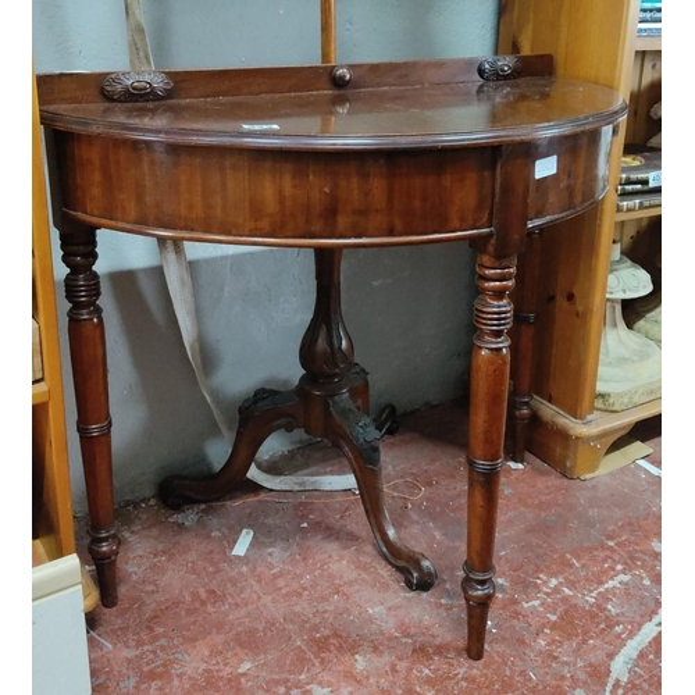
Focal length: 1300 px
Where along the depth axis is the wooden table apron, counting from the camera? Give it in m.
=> The wooden table apron sits 1.79 metres from the camera.
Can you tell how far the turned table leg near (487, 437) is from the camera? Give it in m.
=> Measured from the camera, the turned table leg near (487, 437) is 1.98 metres away.
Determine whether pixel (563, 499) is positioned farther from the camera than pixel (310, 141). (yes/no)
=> yes
